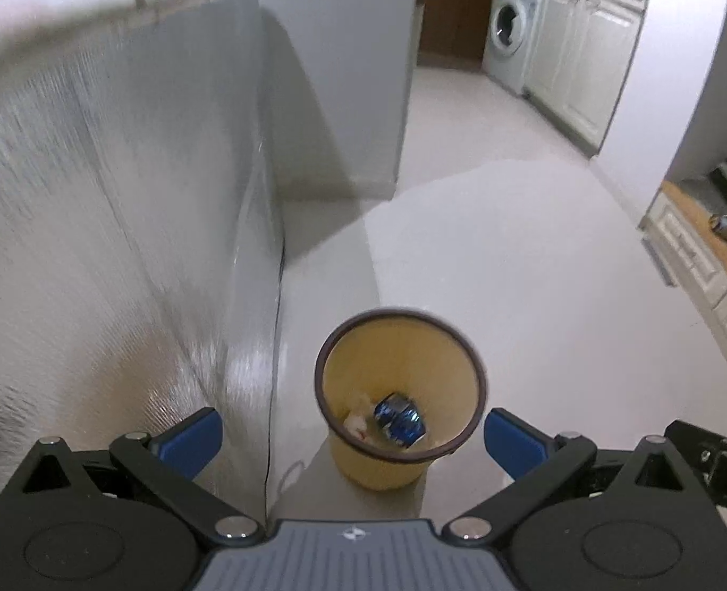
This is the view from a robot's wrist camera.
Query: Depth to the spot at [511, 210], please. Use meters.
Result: 1.302 m
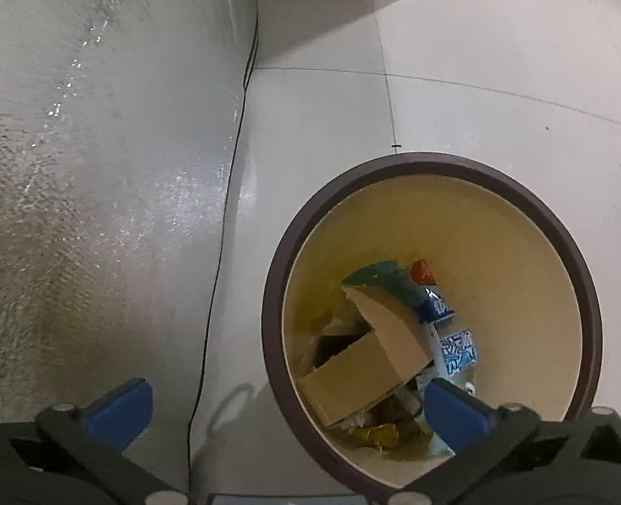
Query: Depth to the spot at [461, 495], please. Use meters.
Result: 0.059 m
